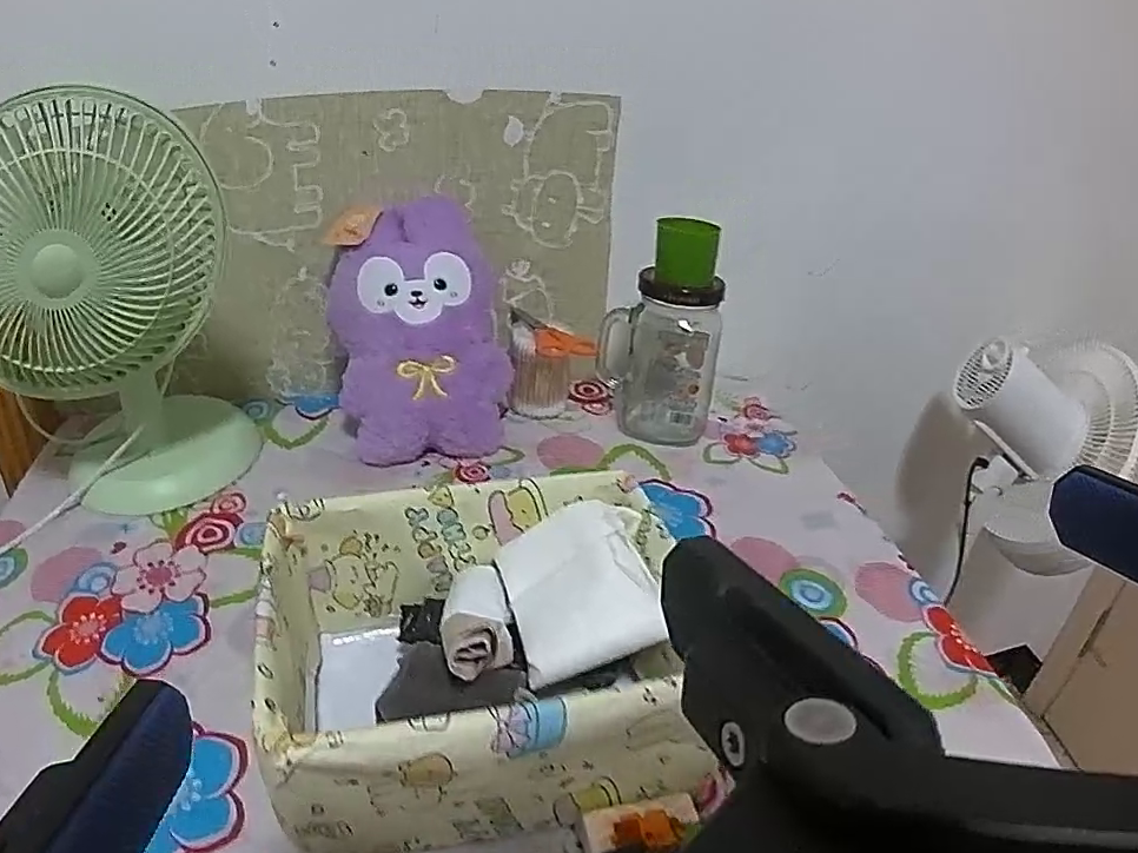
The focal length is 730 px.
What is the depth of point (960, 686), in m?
0.38
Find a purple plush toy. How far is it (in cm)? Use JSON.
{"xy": [409, 302], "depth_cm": 56.0}
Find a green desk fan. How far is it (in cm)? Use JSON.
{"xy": [68, 227], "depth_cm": 36.6}
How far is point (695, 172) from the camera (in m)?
0.63
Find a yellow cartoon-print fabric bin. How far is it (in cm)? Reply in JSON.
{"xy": [481, 775], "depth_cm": 26.3}
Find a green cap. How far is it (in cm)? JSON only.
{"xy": [685, 243], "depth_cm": 53.4}
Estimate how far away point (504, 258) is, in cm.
65.4
